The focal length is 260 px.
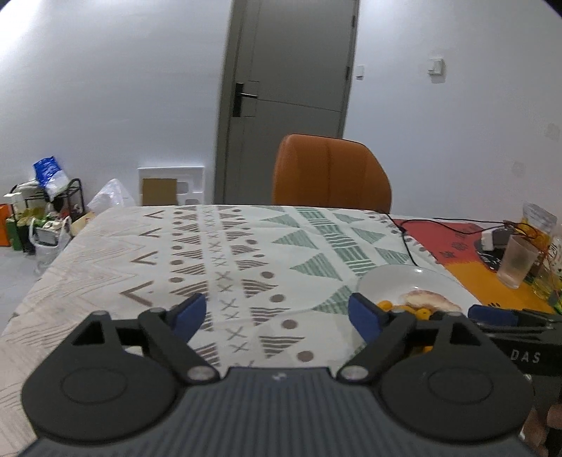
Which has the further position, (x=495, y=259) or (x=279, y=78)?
(x=279, y=78)

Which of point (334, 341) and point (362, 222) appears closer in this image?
point (334, 341)

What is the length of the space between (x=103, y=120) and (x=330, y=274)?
172.6cm

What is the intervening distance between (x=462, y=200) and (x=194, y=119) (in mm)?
1536

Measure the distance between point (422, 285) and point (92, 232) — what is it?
564mm

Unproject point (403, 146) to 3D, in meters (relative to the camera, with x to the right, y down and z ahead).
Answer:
(0.640, -0.455, 1.183)

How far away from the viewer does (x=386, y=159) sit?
1328mm

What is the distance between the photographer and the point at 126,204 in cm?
139.0

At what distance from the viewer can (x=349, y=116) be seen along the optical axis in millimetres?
1661

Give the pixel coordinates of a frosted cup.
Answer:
(516, 261)

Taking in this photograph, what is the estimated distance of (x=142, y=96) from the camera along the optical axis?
1.315 metres

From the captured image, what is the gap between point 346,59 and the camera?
1.511 meters

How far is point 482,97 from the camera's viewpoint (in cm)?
66.6

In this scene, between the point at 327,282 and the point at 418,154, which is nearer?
the point at 327,282

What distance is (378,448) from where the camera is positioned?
3.4 cm

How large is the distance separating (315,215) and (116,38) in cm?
171.6

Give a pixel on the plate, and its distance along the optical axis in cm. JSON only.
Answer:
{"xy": [404, 278], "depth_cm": 34.0}

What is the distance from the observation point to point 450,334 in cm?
7.0

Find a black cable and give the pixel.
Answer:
(403, 232)

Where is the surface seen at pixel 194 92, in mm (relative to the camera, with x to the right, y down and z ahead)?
(-526, -889, 1400)

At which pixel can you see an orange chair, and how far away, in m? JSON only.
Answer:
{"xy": [330, 172], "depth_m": 0.893}
